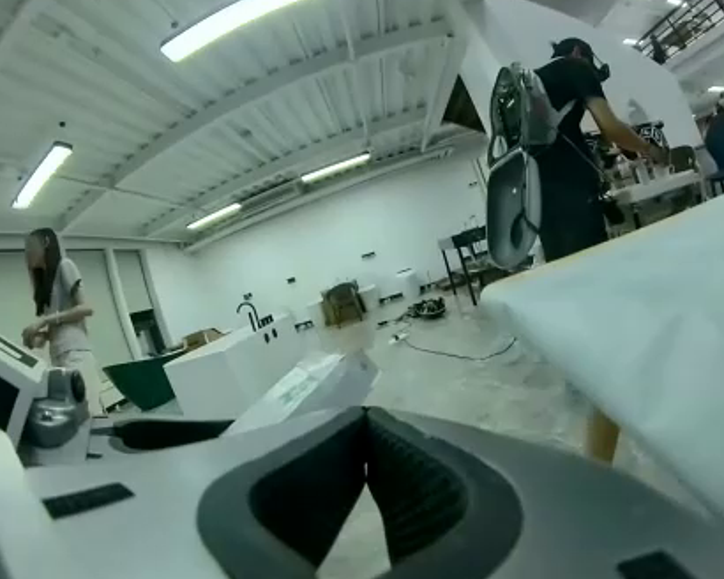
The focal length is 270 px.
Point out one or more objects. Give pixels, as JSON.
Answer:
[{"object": "carton", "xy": [302, 385]}]

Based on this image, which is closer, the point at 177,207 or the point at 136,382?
the point at 136,382

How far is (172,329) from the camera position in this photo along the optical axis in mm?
4452

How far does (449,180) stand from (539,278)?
489.3 centimetres

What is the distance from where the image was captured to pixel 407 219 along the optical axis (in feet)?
15.309

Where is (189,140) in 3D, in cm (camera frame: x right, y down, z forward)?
(-181.0, -154.9, 227.9)

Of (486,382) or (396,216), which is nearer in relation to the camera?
(486,382)

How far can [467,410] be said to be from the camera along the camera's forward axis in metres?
1.180

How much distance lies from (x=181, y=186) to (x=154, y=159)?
119.5cm

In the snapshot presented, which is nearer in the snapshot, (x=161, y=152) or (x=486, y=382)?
(x=486, y=382)

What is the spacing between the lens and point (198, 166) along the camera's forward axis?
10.227 ft

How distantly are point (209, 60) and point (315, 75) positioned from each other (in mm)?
943

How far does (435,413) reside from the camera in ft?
4.100

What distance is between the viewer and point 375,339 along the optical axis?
9.636 feet

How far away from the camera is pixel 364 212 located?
467.9cm

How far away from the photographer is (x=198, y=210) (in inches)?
160.06

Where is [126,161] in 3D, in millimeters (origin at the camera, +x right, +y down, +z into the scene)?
(-2700, -1436, 2263)

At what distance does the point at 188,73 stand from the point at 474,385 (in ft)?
10.289
